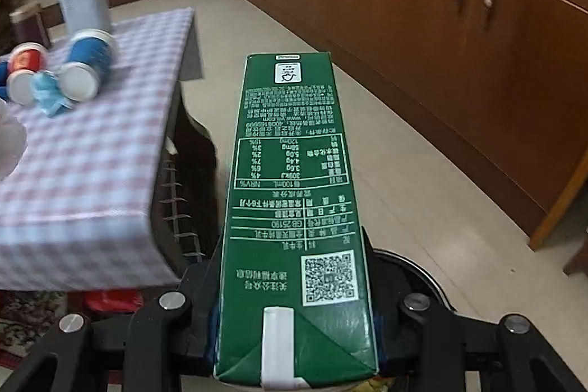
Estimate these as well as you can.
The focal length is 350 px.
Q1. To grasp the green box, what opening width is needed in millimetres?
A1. It's about 36 millimeters across.

